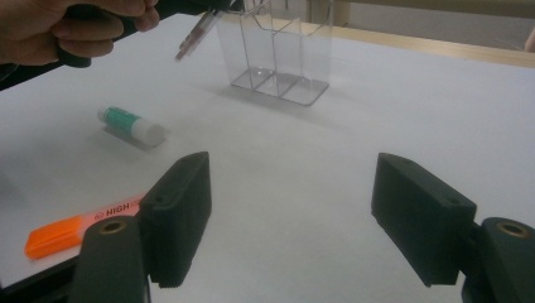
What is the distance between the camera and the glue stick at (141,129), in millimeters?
294 mm
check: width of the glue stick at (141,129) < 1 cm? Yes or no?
no
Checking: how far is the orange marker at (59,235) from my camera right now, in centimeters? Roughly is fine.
22 cm
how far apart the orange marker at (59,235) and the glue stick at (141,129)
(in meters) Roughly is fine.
0.12 m
